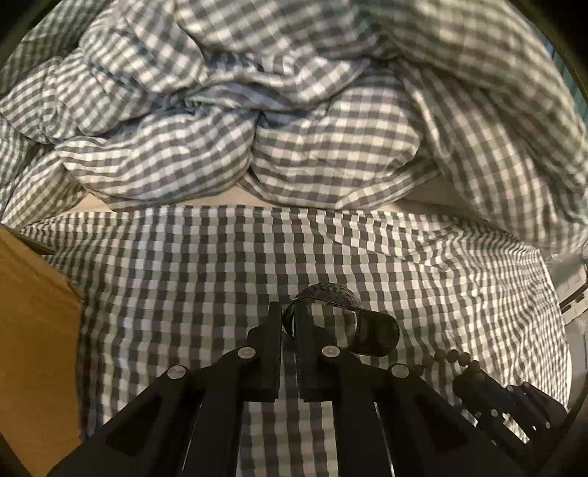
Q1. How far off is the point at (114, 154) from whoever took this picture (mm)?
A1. 189

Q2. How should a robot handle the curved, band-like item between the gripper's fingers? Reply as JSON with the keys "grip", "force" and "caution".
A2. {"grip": "close the fingers on the band from both sides", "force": "gentle", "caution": "avoid bending it or catching the fabric underneath"}

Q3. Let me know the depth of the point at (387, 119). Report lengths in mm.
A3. 177

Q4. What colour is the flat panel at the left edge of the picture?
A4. Brownish orange

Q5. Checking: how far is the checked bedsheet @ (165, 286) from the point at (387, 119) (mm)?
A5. 263

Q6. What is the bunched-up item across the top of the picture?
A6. Crumpled checked fabric, like bedding

